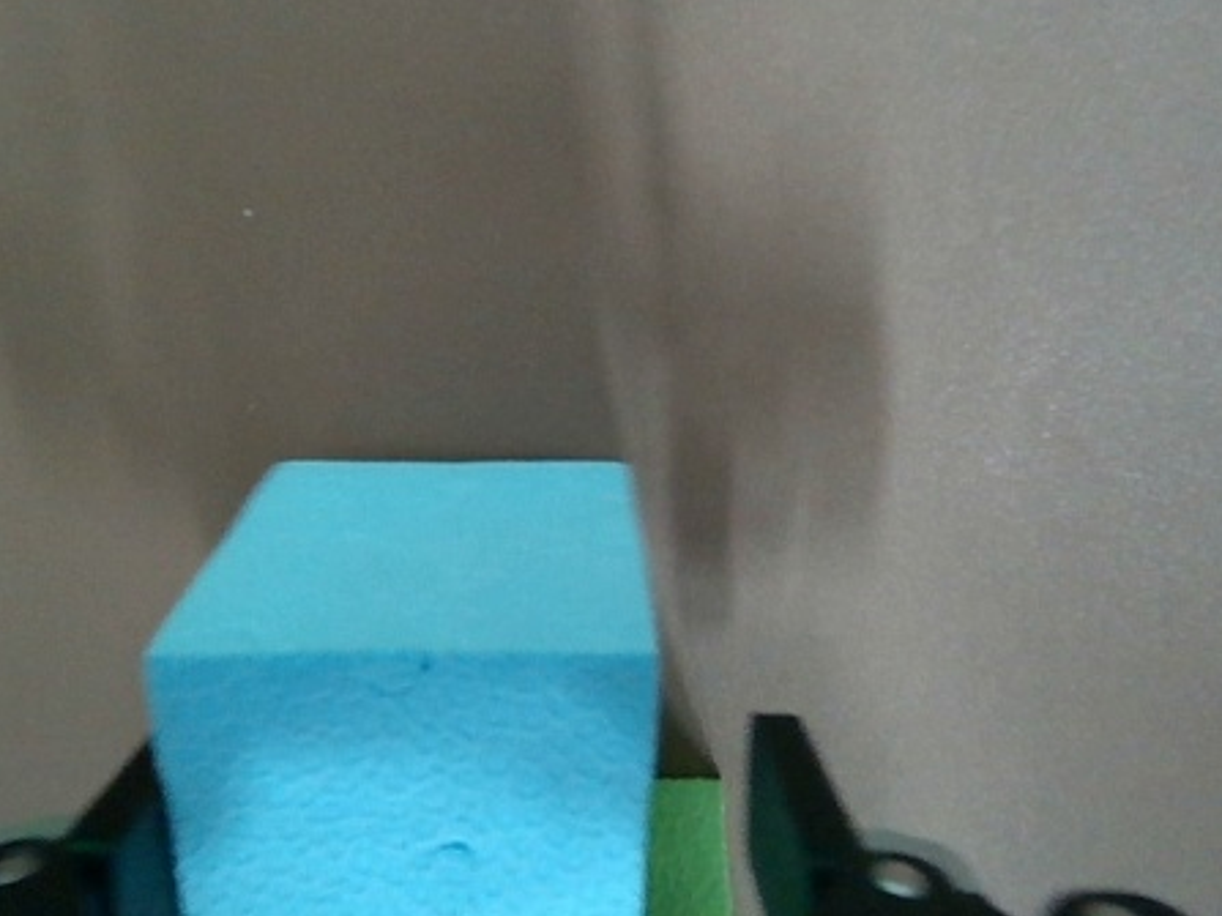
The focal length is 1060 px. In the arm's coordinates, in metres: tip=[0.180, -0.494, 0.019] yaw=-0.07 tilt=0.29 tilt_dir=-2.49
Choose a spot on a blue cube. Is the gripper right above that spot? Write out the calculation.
Blue cube: at (405, 764)
Going straight down, the gripper lands at: (488, 781)
Error right in the image ≈ 0.001 m
Error up in the image ≈ 0.028 m
Image right, in the arm's axes = (cos(yaw), sin(yaw)) = (cos(-0.07), sin(-0.07)) = (0.998, -0.070)
Image up, in the arm's axes = (-sin(yaw), cos(yaw)) = (0.070, 0.998)
Move = error right × image right + error up × image up = 0.001 × (0.998, -0.070) + 0.028 × (0.070, 0.998) = (0.003, 0.028) m
New position = tip + move = (0.180, -0.494) + (0.003, 0.028) = (0.183, -0.466) m
Length of the move = √(0.003² + 0.028²) = 0.028 m
Lined up (within 0.02 m)? 0.028 ≥ 0.02, so no
